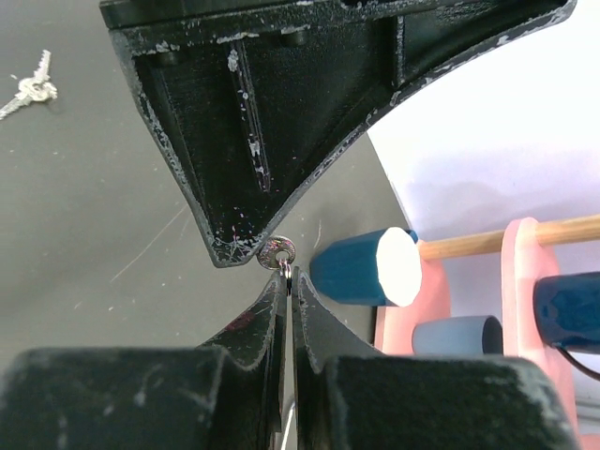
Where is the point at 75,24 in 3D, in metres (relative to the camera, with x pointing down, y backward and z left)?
(-0.178, -0.318, 0.197)

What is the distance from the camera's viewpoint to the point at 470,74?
499 mm

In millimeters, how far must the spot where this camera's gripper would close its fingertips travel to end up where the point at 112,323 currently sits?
221

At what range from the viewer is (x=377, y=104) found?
0.094 m

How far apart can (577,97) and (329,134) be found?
1.625ft

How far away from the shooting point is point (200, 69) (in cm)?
8.8

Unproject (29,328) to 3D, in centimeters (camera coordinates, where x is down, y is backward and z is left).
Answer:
(7.3, -26.3, 19.6)

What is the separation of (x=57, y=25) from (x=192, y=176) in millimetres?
310

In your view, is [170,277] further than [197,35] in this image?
Yes

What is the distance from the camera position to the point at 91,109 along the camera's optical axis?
31.6 cm

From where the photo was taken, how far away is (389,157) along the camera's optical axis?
62.0 centimetres

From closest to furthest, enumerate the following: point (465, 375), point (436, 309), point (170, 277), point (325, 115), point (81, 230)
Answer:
point (465, 375) → point (325, 115) → point (81, 230) → point (170, 277) → point (436, 309)

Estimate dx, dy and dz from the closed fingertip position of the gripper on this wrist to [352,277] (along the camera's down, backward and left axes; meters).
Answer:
(0.033, -0.241, -0.060)

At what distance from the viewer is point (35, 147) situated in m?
0.283

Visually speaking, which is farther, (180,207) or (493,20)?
(180,207)

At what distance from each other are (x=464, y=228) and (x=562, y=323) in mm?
246

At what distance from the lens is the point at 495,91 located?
0.492 metres

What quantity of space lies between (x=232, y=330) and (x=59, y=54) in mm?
334

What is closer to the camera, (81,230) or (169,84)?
(169,84)

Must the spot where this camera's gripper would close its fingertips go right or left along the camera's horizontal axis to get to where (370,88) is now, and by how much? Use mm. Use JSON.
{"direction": "right", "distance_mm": 22}

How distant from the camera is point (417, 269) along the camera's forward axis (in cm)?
41.3

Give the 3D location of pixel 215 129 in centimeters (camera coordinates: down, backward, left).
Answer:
(-2.6, -9.9, 2.3)

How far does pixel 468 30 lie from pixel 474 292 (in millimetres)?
615

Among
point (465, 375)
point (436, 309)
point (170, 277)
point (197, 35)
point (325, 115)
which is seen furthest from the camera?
point (436, 309)

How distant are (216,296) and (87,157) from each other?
17.1 centimetres

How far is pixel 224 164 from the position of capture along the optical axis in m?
0.106

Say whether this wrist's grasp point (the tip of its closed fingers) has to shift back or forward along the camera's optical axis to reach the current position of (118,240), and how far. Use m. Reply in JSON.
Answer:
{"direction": "forward", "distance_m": 0.165}
